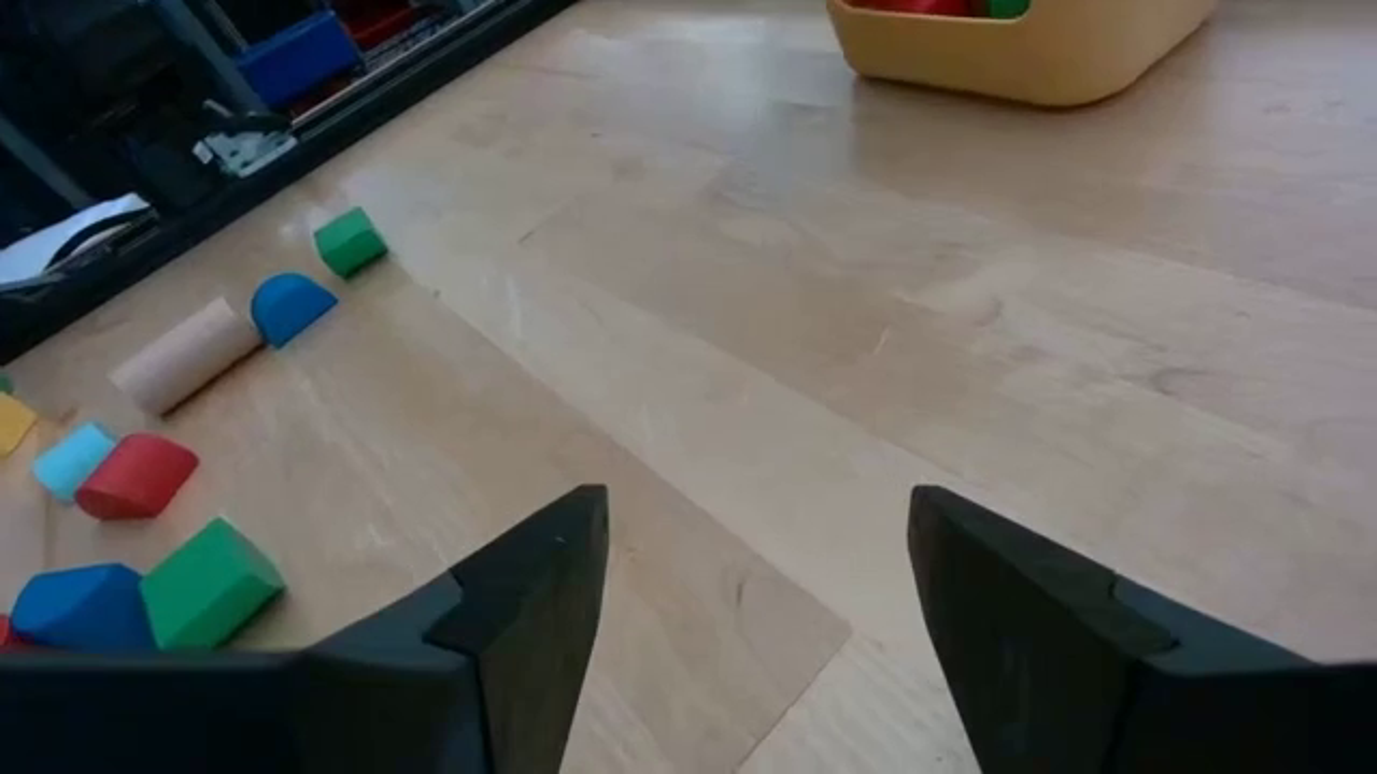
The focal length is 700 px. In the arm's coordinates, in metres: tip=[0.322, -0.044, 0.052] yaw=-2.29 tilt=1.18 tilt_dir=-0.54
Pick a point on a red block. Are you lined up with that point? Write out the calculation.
Red block: at (132, 486)
Spot straight below the gripper: (857, 668)
Error right in the image: about -0.270 m
Error up in the image: about 0.105 m
Image right, in the arm's axes = (cos(yaw), sin(yaw)) = (cos(-2.29), sin(-2.29)) = (-0.659, -0.752)
Image up, in the arm's axes = (-sin(yaw), cos(yaw)) = (0.752, -0.659)
Move = error right * image right + error up * image up = -0.270 * (-0.659, -0.752) + 0.105 * (0.752, -0.659) = (0.257, 0.134) m
Goal = tip + move = (0.322, -0.044) + (0.257, 0.134) = (0.579, 0.090) m
Length of the move = sqrt(0.257^2 + 0.134^2) = 0.290 m
Lined up (within 0.02 m)? 0.290 >= 0.02, so no
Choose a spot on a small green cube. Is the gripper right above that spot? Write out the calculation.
Small green cube: at (211, 583)
Spot straight below the gripper: (857, 668)
Error right in the image: about -0.184 m
Error up in the image: about 0.043 m
Image right, in the arm's axes = (cos(yaw), sin(yaw)) = (cos(-2.29), sin(-2.29)) = (-0.659, -0.752)
Image up, in the arm's axes = (-sin(yaw), cos(yaw)) = (0.752, -0.659)
Move = error right * image right + error up * image up = -0.184 * (-0.659, -0.752) + 0.043 * (0.752, -0.659) = (0.154, 0.110) m
Goal = tip + move = (0.322, -0.044) + (0.154, 0.110) = (0.476, 0.066) m
Length of the move = sqrt(0.154^2 + 0.110^2) = 0.189 m
Lined up (within 0.02 m)? 0.189 >= 0.02, so no
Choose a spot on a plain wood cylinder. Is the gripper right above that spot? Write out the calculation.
Plain wood cylinder: at (211, 336)
Spot straight below the gripper: (857, 668)
Error right in the image: about -0.278 m
Error up in the image: about 0.193 m
Image right, in the arm's axes = (cos(yaw), sin(yaw)) = (cos(-2.29), sin(-2.29)) = (-0.659, -0.752)
Image up, in the arm's axes = (-sin(yaw), cos(yaw)) = (0.752, -0.659)
Move = error right * image right + error up * image up = -0.278 * (-0.659, -0.752) + 0.193 * (0.752, -0.659) = (0.328, 0.082) m
Goal = tip + move = (0.322, -0.044) + (0.328, 0.082) = (0.650, 0.038) m
Length of the move = sqrt(0.328^2 + 0.082^2) = 0.338 m
Lined up (within 0.02 m)? 0.338 >= 0.02, so no
